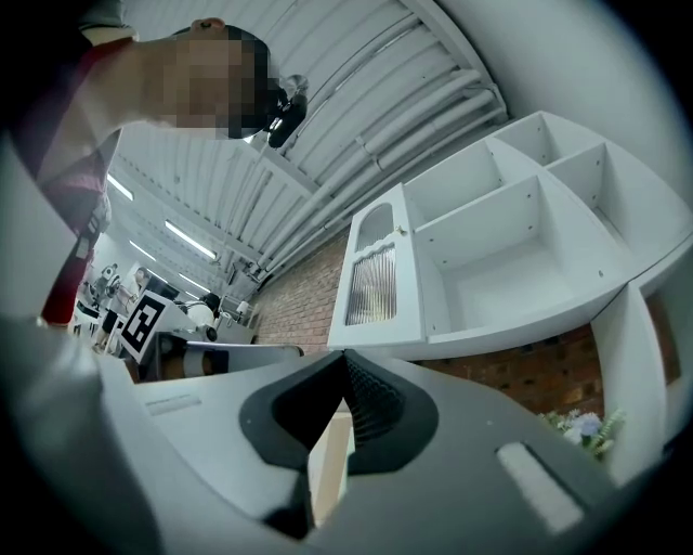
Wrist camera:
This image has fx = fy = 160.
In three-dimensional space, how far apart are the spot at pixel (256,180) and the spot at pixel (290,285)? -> 140 cm.
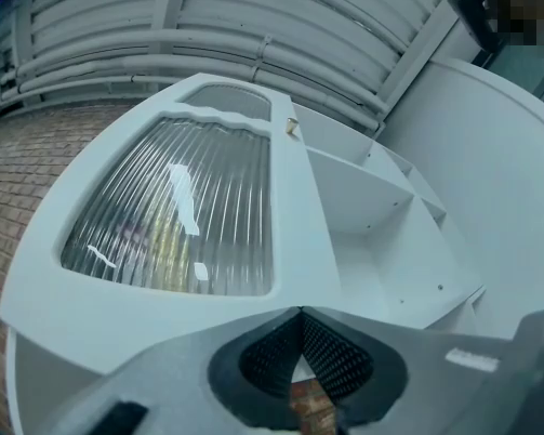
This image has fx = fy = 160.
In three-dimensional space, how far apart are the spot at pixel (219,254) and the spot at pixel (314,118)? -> 58 cm.
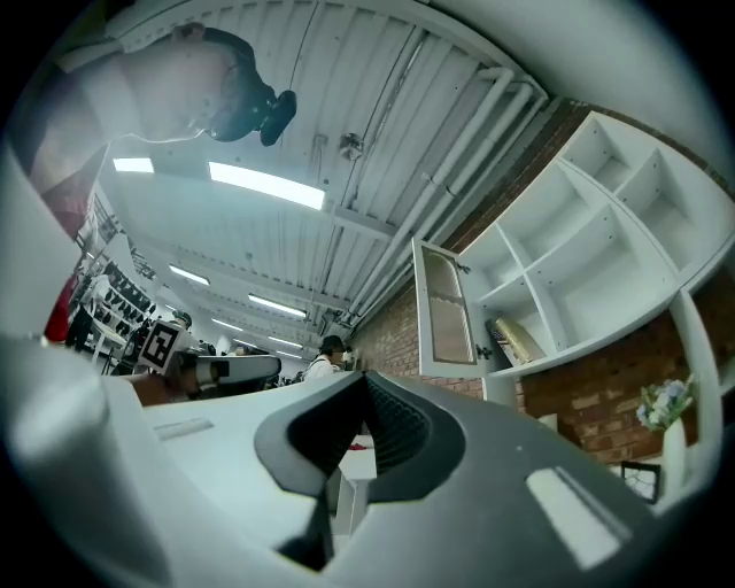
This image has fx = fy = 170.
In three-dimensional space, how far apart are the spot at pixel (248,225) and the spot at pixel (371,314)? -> 242 cm.
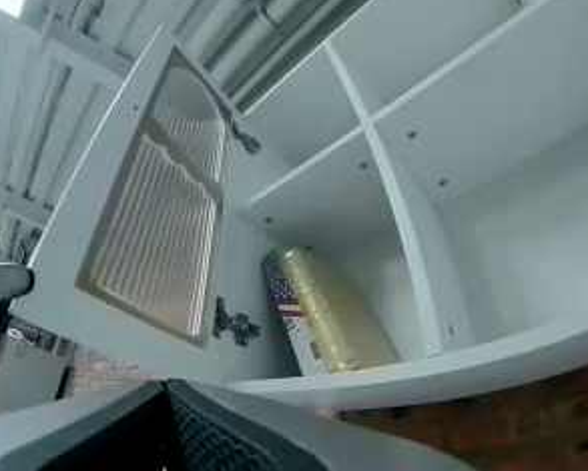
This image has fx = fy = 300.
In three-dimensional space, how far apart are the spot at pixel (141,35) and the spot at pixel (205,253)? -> 156 cm.
